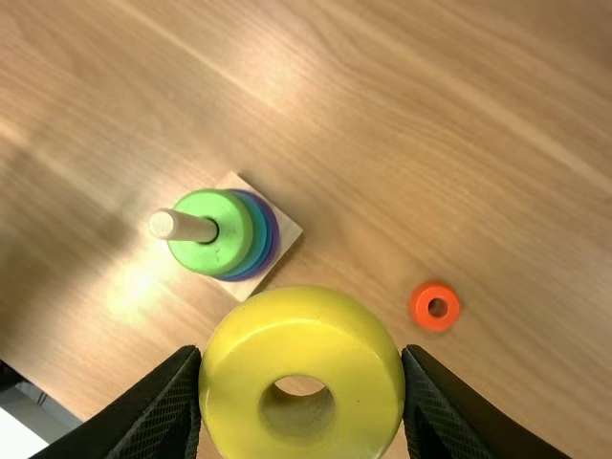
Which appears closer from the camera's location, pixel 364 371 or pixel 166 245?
pixel 364 371

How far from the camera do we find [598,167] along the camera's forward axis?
33.7 centimetres

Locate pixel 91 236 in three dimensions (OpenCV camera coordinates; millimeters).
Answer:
(-197, 5, 349)

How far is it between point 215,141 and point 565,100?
0.327m

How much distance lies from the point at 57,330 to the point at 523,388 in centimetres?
43.5

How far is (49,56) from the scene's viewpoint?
1.164 ft

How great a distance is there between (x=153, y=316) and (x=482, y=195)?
1.065 feet

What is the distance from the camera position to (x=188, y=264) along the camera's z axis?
0.710 ft

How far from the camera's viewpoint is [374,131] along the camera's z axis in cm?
34.4

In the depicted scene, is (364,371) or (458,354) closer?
(364,371)

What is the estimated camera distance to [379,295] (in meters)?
0.340

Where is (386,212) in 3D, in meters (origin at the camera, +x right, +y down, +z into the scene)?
(0.080, -0.017, 0.342)

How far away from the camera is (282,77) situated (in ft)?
1.141

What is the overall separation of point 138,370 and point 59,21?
344mm

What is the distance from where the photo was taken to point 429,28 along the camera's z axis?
1.130 ft

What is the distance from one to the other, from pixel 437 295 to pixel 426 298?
0.033 ft

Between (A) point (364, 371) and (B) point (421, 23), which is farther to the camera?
(B) point (421, 23)

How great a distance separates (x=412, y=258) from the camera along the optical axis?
340mm

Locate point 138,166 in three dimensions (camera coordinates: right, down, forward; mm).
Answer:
(-153, -61, 349)

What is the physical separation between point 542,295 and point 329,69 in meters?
0.286

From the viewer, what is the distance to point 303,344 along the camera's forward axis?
0.084 m
